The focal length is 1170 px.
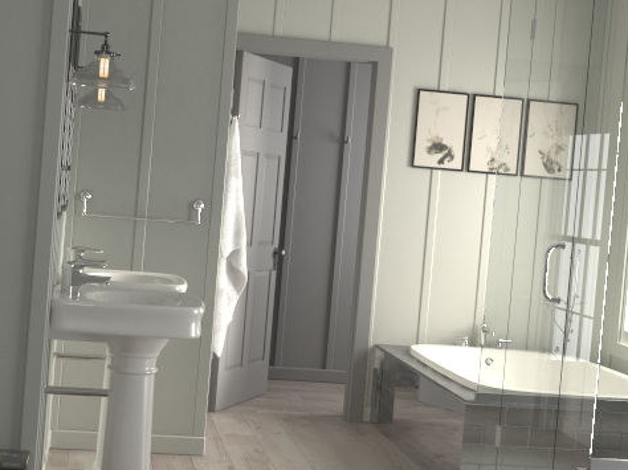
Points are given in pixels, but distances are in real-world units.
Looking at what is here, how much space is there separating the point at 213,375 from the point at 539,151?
109 inches

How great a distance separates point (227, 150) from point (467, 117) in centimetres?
185

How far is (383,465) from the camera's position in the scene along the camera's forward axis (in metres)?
5.87

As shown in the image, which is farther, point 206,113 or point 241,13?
point 241,13

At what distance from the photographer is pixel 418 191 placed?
691cm

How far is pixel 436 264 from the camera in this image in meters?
6.96

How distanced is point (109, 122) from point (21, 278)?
1886 millimetres

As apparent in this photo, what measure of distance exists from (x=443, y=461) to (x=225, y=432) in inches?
52.2

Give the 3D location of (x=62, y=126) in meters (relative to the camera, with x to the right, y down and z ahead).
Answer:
(-0.86, -0.37, 3.95)

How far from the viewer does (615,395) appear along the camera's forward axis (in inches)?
161

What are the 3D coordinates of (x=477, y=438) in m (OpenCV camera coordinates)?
(0.72, 0.90, 5.23)

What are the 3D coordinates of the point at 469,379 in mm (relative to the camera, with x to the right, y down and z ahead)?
(739, 689, 5648)

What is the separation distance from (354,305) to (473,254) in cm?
77

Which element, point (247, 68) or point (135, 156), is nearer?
point (135, 156)

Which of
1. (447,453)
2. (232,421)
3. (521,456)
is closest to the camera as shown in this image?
(521,456)

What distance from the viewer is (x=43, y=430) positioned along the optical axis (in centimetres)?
447

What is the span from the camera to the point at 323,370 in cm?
819

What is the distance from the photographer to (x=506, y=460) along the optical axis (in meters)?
4.87

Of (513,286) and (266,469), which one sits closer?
(513,286)

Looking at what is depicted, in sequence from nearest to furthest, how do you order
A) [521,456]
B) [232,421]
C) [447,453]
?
1. [521,456]
2. [447,453]
3. [232,421]

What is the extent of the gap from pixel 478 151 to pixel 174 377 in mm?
2399

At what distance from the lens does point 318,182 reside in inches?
320

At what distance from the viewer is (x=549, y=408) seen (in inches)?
176
